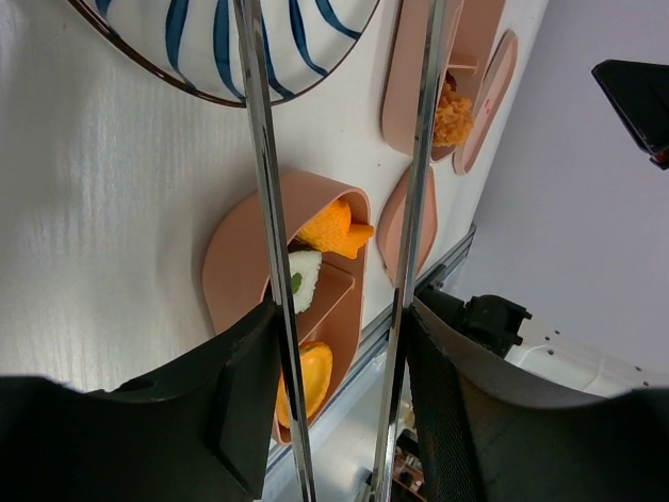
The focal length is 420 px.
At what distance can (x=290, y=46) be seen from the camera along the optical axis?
0.614 feet

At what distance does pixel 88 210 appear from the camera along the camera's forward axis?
14.6 cm

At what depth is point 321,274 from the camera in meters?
0.292

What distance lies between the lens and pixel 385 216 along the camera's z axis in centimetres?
38.9

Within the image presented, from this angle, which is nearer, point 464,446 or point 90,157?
point 464,446

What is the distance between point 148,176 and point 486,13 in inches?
11.75

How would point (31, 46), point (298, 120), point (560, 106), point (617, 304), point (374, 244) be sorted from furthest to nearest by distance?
point (617, 304)
point (560, 106)
point (374, 244)
point (298, 120)
point (31, 46)

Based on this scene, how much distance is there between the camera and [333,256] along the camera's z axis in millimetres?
287

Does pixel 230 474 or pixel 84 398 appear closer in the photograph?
pixel 84 398

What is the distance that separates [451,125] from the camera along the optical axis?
0.288 meters

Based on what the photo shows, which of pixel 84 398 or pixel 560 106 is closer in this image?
pixel 84 398

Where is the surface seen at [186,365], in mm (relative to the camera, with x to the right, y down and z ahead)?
(-31, 24, 88)

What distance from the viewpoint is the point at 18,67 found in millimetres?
113

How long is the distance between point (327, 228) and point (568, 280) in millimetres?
754

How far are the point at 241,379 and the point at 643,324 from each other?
36.35 inches

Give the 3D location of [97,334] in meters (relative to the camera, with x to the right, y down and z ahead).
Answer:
(-0.096, 0.034, 0.168)

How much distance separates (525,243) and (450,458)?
84.4 cm

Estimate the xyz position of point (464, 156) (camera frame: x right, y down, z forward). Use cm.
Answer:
(17.5, -12.7, 55.5)

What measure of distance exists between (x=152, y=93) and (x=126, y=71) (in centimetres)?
1.2

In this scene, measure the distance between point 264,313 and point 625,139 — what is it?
79.4cm

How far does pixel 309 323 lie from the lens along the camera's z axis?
0.263m

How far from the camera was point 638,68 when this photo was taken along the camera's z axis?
30.9 centimetres

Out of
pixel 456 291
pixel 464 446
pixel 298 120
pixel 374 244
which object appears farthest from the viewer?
pixel 456 291
